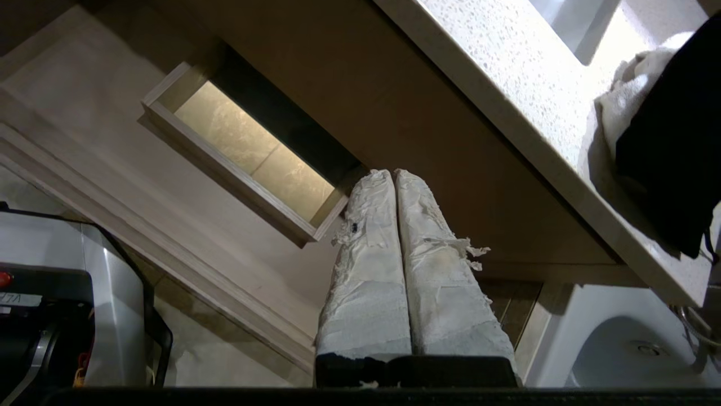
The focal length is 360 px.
For this image, is the open drawer at pixel (231,171) less than 15 in away from the camera? Answer yes or no.
Answer: no
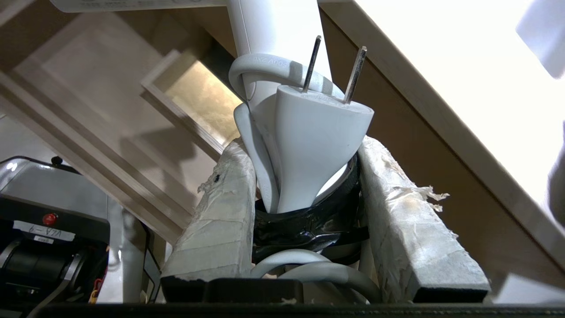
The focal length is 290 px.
For this image, is the surface at (21,55) less than 12 in away from the camera? Answer yes or no.
Answer: no
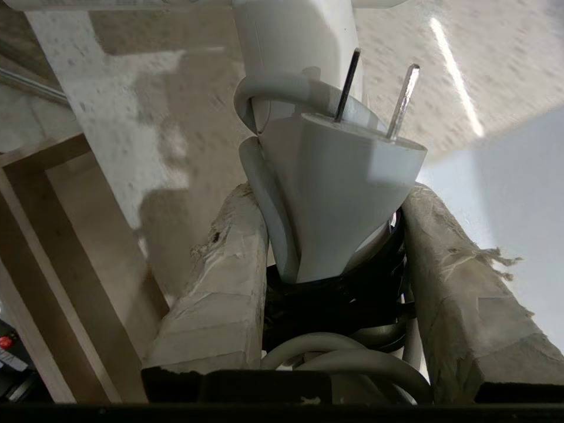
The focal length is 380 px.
For this image, is the surface at (16,274) less than 41 in away from the camera? Answer yes or no.
Answer: yes
